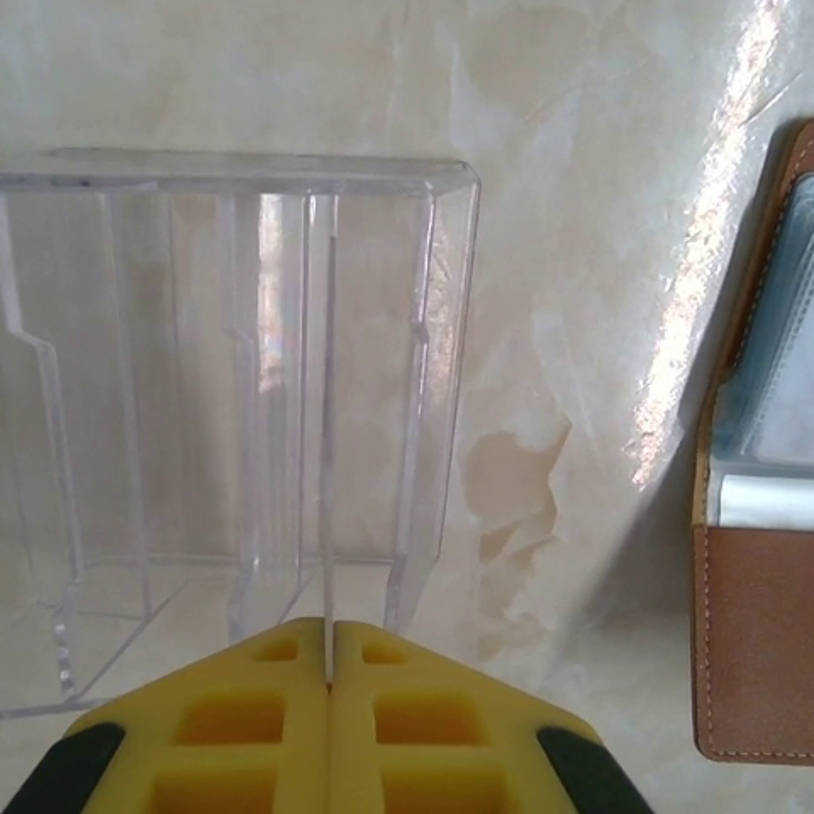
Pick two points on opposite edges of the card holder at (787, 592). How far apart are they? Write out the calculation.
Real size ~ 14.5 cm
Opposite edges: (786, 153), (786, 762)
Apparent size = 762 - 153 = 609 px
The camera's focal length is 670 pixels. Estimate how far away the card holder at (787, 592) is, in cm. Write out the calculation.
Depth = focal length * real size / apparent size = 670 * 14.5 / 609 = 16.0 cm
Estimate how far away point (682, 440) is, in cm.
17.6
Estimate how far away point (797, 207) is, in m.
0.146
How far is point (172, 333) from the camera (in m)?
0.163
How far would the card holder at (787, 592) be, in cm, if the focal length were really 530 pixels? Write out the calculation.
Depth = focal length * real size / apparent size = 530 * 14.5 / 609 = 12.6 cm
